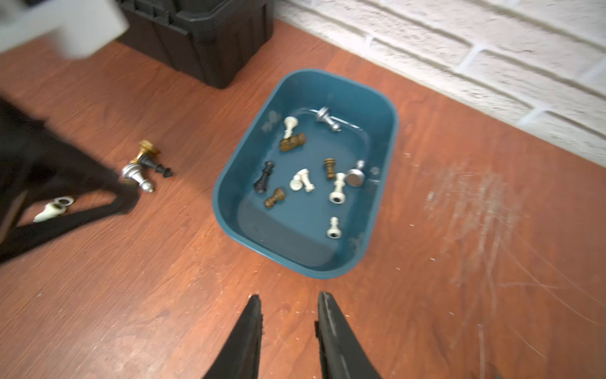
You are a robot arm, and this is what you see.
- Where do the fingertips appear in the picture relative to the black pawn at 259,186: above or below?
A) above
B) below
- B)
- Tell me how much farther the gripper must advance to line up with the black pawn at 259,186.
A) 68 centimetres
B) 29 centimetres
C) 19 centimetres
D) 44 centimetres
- C)
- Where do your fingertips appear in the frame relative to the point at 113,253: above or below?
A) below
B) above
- A)
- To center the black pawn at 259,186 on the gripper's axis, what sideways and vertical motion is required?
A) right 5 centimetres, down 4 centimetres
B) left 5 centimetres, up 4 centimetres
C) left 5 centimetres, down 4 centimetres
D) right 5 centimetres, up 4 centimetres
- C)
